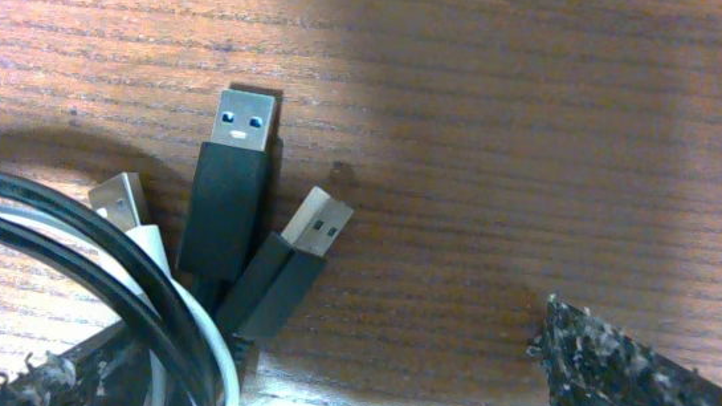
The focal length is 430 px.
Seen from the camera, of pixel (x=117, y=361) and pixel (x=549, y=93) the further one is pixel (x=549, y=93).
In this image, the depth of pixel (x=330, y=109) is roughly 9.4 cm.
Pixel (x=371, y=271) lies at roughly 9.6 cm from the camera.
